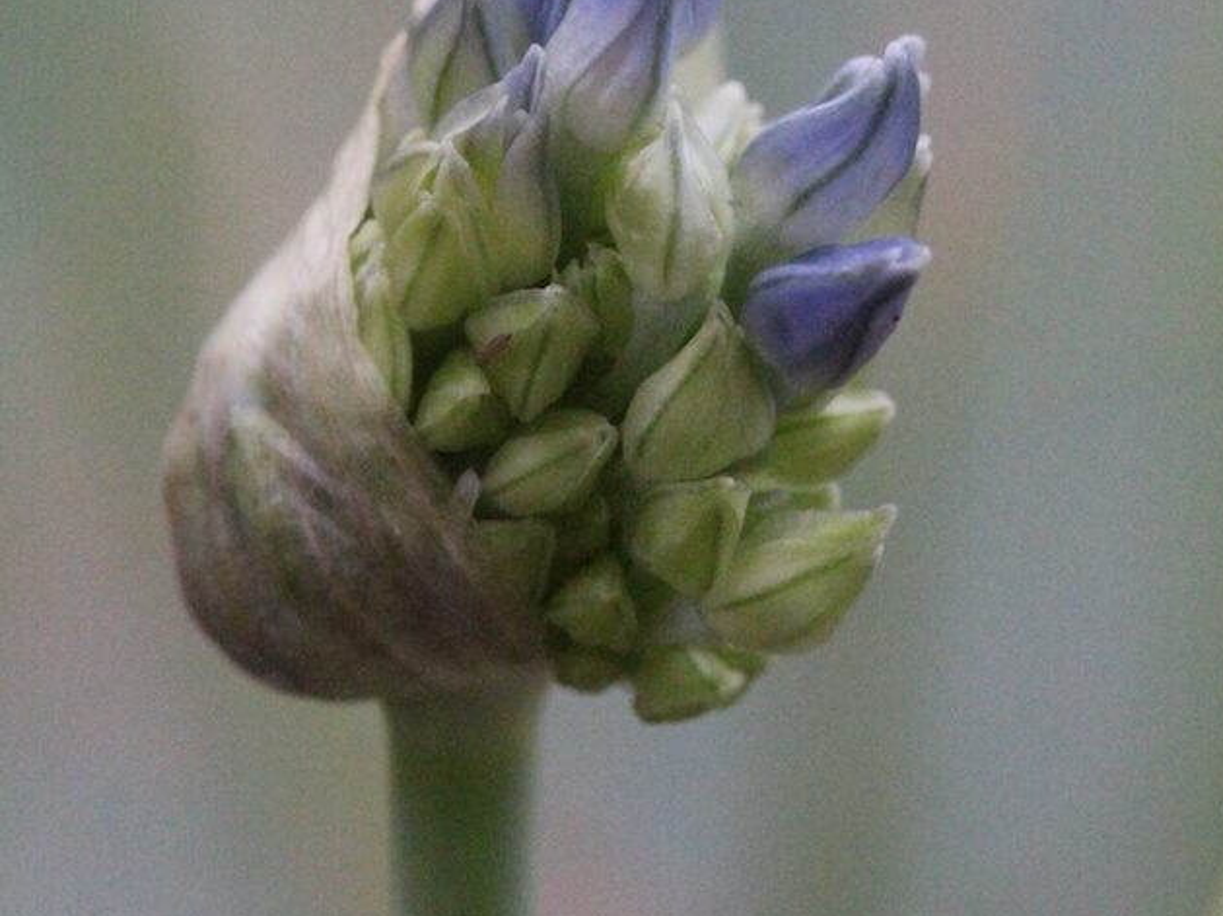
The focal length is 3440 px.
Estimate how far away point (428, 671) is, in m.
0.199
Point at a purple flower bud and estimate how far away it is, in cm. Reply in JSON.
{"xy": [831, 158], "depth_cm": 20.6}
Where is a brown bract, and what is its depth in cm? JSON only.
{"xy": [331, 491], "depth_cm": 19.8}
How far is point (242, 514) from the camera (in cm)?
19.9
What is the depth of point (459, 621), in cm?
19.8
